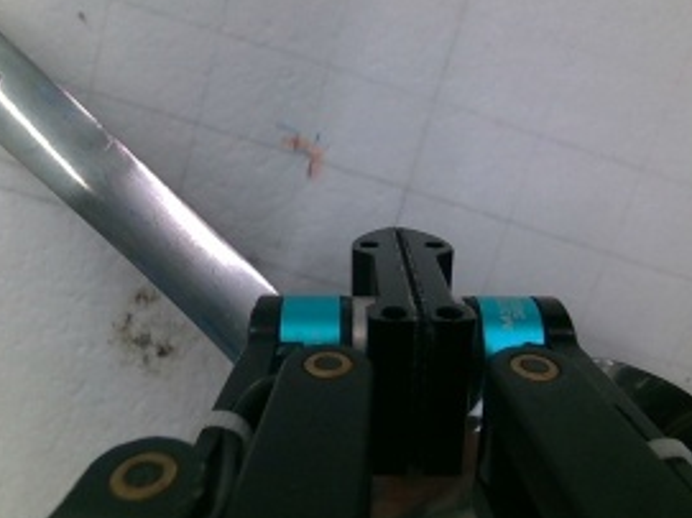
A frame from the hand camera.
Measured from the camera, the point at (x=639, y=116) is 12 centimetres away.
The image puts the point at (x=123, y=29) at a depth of 12 centimetres.
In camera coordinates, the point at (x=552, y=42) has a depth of 12 centimetres.
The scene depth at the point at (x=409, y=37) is 12 centimetres.
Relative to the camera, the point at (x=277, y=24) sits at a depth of 12 centimetres.
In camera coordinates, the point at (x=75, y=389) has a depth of 13 centimetres.
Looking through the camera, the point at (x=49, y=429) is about 14 centimetres away.
